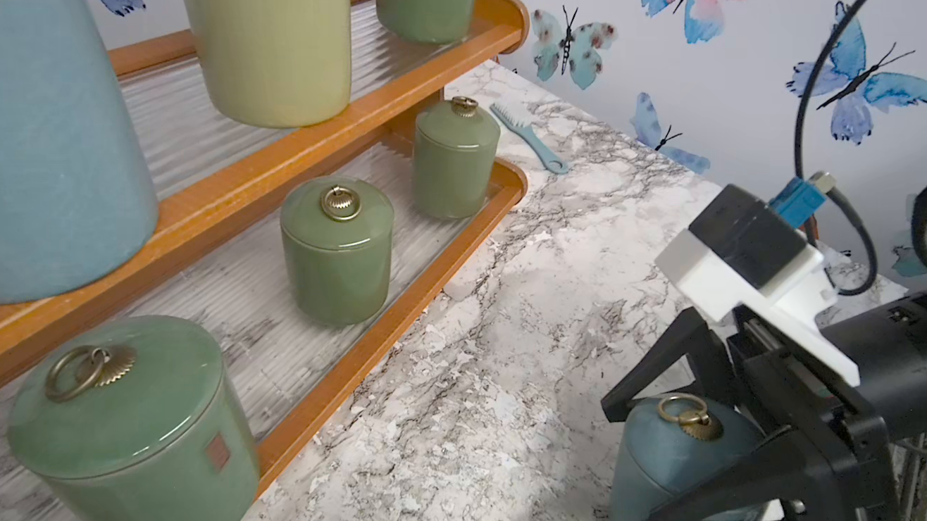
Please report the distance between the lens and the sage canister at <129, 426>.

About 18.1 centimeters.

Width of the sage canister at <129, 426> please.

My estimate is 10.8 centimeters.

